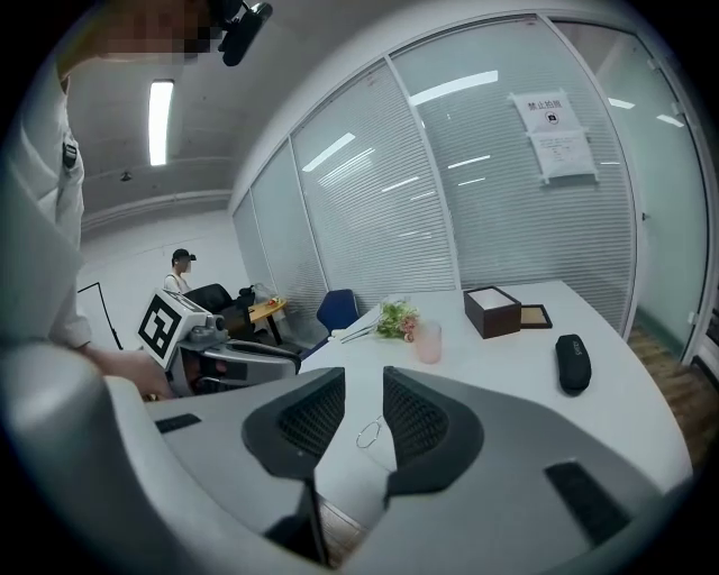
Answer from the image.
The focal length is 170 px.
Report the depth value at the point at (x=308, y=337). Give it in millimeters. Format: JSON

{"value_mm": 2063}

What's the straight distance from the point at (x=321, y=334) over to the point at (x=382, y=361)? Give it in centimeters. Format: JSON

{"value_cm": 149.2}

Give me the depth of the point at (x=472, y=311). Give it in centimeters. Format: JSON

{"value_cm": 52.7}

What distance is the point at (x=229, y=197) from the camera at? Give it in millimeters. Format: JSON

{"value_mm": 2338}

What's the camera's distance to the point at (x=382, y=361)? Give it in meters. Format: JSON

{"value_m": 0.495}

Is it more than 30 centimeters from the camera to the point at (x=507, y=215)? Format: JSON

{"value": true}

